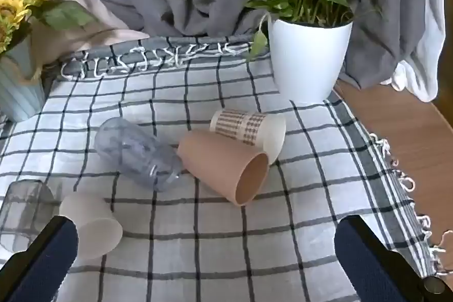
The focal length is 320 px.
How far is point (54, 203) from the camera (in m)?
0.411
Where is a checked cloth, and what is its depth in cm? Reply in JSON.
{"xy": [213, 301], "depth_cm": 30.3}
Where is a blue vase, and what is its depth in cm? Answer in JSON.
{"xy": [12, 82], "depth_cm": 49.4}
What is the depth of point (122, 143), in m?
0.405
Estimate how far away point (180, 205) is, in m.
0.400
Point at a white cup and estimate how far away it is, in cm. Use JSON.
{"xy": [99, 232], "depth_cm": 34.8}
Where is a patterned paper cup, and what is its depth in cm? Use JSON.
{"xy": [262, 130], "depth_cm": 40.1}
